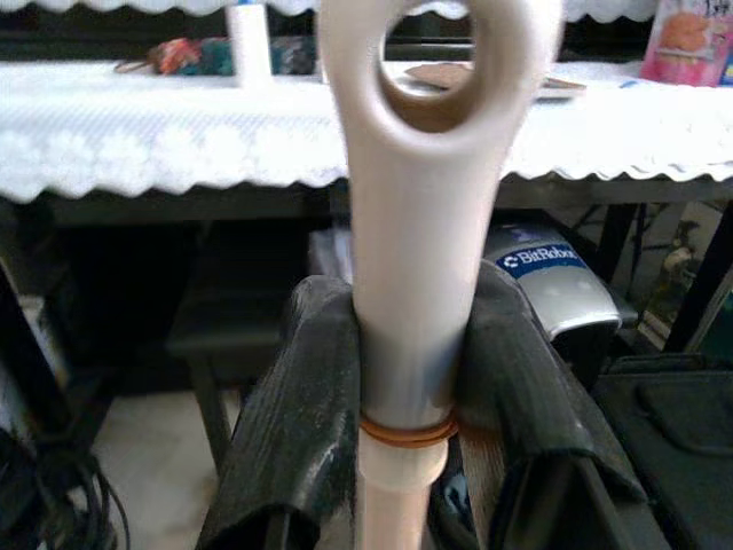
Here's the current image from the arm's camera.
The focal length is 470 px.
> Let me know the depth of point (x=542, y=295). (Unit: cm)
68.8 cm
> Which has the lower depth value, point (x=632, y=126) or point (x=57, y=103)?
Point (x=57, y=103)
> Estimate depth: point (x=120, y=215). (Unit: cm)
58.6 cm
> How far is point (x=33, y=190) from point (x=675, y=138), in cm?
85.2 cm
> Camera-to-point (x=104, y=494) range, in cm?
76.4 cm
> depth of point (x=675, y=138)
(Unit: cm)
63.8 cm
